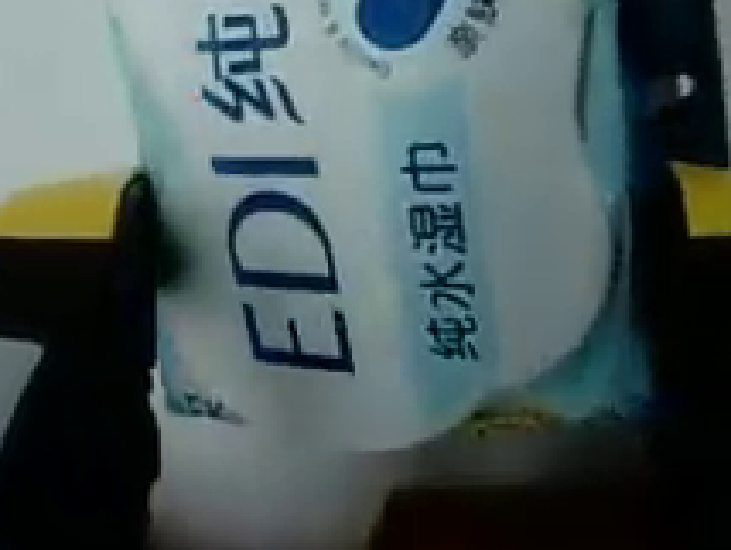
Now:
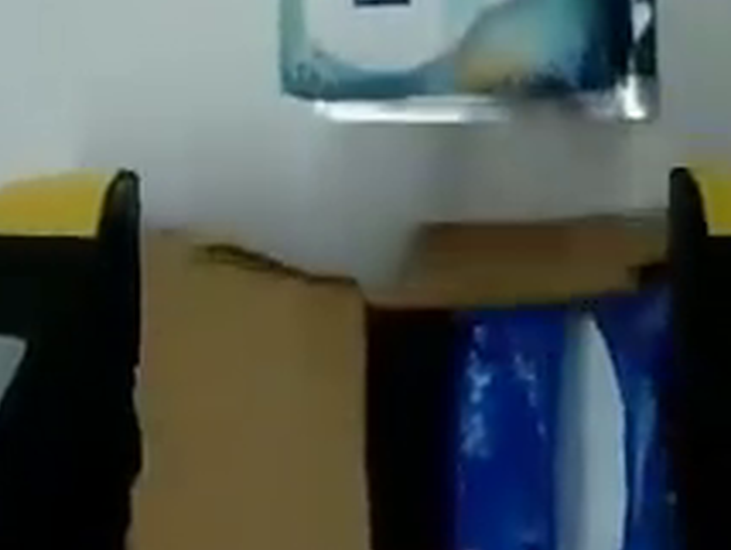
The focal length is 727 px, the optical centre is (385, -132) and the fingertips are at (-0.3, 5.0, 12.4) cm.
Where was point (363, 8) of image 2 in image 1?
[273, 364]
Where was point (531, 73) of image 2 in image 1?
[561, 415]
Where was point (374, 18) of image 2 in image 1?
[294, 382]
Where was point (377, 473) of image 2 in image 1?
out of view
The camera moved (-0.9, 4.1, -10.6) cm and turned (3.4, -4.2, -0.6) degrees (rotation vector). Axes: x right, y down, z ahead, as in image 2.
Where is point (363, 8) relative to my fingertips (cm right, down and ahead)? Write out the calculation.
Match in image 1: (273, 364)
Lens distortion: too large to triangulate
Estimated depth ≈ 19.5 cm
Right of the camera = (x - centre x) * depth / focal length = (363 - 385) * 19.5 / 727 = -0.6 cm
Down from the camera = (y - centre y) * depth / focal length = (8 - (-132)) * 19.5 / 727 = 3.8 cm
Offset = (right, down, depth) - fingertips = (-0.6, 3.8, 19.5) - (-0.3, 5.0, 12.4) = (-0.3, -1.2, 7.1) cm
Would the fingertips close on that exact spot? no
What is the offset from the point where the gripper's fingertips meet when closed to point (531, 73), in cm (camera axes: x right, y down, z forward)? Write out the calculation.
Match in image 1: (561, 415)
Lens distortion: too large to triangulate
Estimated depth ≈ 18.8 cm
Right of the camera ≈ 3.9 cm
Down from the camera ≈ 5.5 cm
Offset = (right, down, depth) - fingertips = (3.9, 5.5, 18.8) - (-0.3, 5.0, 12.4) = (4.2, 0.5, 6.4) cm
Would the fingertips close on that exact spot? no
